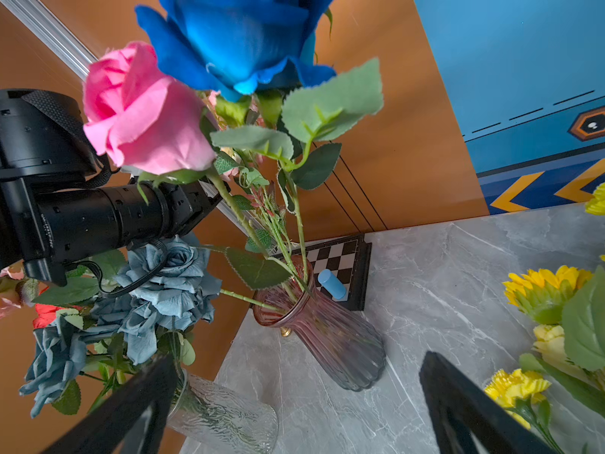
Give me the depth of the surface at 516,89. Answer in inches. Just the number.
13.1
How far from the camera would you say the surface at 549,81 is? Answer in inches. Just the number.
12.4
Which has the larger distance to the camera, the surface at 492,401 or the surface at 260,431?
surface at 260,431
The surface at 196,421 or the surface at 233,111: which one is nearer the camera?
surface at 233,111
